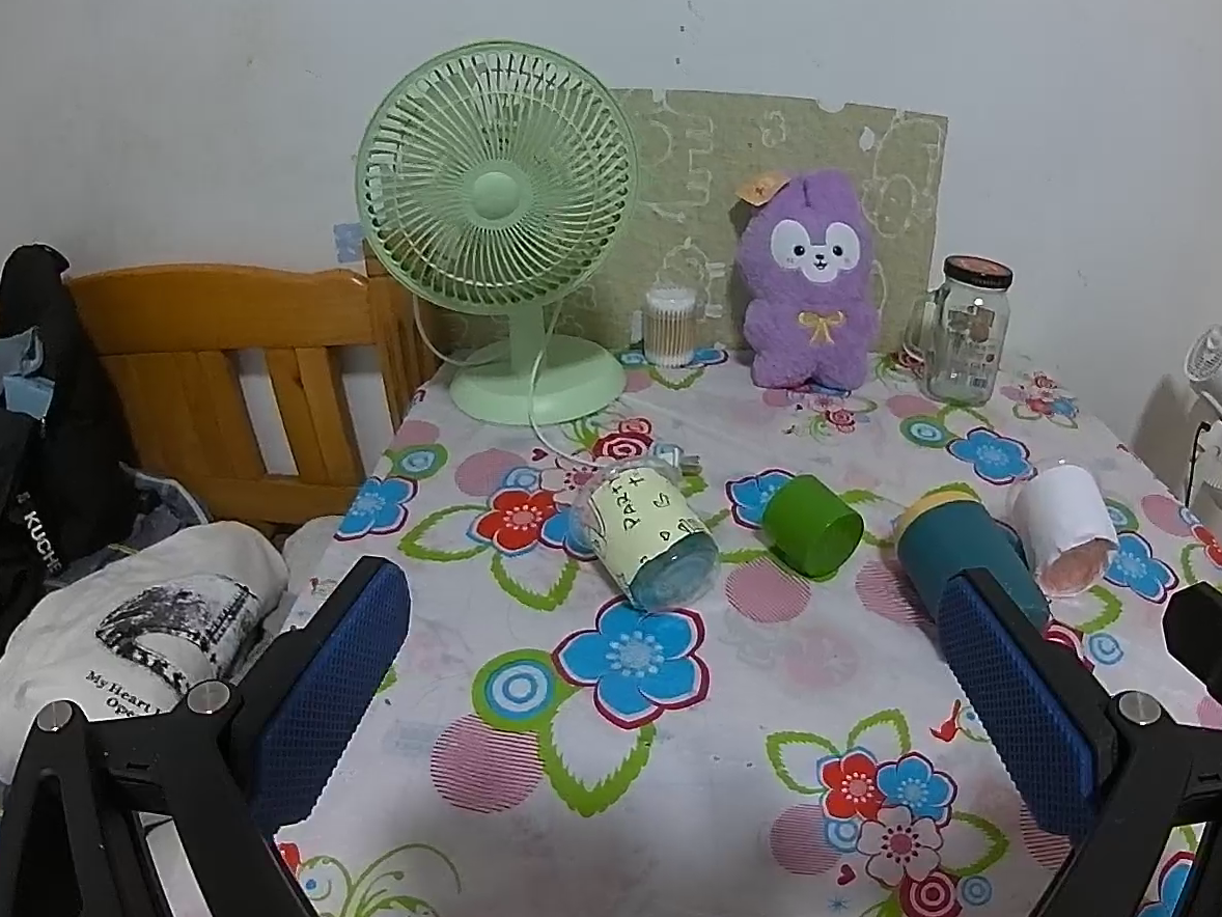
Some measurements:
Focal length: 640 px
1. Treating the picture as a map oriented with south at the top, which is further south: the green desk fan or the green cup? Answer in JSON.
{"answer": "the green desk fan"}
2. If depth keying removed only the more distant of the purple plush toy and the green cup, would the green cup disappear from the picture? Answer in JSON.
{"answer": "no"}
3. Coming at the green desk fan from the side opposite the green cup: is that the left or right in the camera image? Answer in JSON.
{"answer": "left"}
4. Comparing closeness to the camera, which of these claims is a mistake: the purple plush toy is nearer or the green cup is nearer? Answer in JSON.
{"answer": "the purple plush toy is nearer"}
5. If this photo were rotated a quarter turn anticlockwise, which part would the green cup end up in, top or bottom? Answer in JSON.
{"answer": "top"}
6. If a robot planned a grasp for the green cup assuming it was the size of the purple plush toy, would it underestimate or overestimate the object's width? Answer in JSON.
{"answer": "overestimate"}
